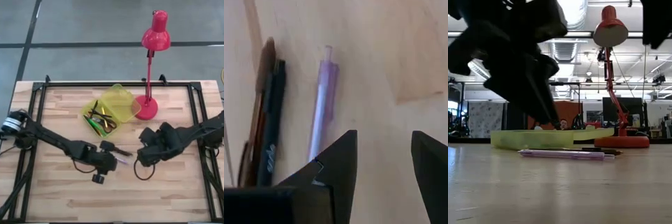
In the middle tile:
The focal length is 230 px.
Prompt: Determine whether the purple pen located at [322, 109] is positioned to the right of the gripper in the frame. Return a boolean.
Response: False

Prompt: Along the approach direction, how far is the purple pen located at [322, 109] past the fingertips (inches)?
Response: 2.3

